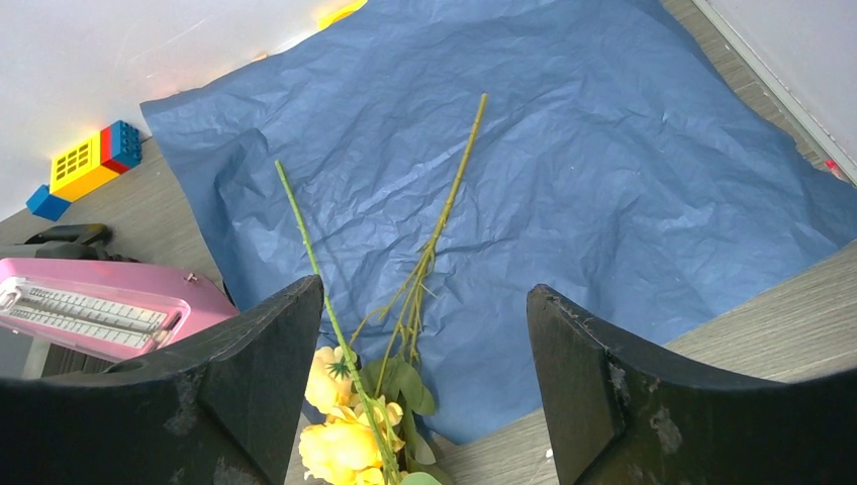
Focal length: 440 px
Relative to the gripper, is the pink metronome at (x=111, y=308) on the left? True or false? true
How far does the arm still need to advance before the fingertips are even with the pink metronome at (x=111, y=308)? 12.0 centimeters
